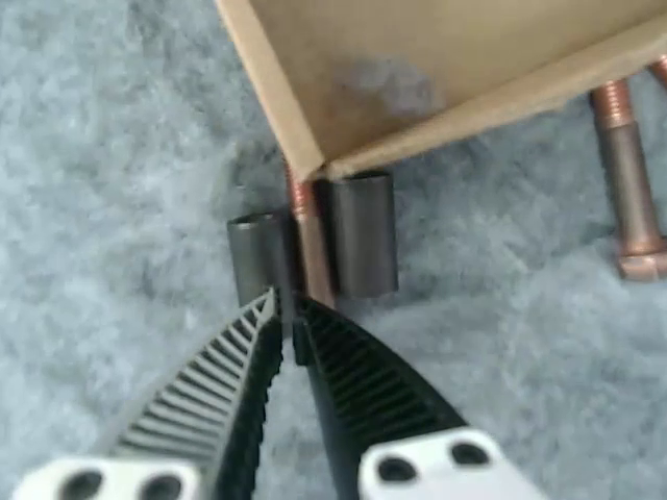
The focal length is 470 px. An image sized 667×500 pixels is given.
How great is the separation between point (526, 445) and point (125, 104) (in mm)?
152

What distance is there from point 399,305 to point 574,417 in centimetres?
6.7

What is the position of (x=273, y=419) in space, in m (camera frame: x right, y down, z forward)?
(-0.016, 0.052, 0.143)

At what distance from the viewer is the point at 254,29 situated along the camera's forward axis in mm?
81

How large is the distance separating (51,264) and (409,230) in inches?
3.85

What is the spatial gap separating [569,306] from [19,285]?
15.3 centimetres

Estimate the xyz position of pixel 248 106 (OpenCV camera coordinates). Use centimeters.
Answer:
(-2.0, -3.6, 12.1)

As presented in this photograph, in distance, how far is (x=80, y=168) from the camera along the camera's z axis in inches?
4.85

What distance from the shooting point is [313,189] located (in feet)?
0.392

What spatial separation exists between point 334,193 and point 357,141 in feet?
0.054

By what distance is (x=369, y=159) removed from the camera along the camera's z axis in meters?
0.106

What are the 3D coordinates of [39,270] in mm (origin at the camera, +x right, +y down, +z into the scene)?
(-79, 6, 131)

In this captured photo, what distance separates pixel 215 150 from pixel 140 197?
2.4 centimetres

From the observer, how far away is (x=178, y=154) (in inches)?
4.84

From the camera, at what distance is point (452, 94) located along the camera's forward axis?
12.0cm

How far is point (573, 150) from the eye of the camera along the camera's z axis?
120mm

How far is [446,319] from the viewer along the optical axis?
0.135 metres

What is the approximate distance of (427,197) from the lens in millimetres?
124
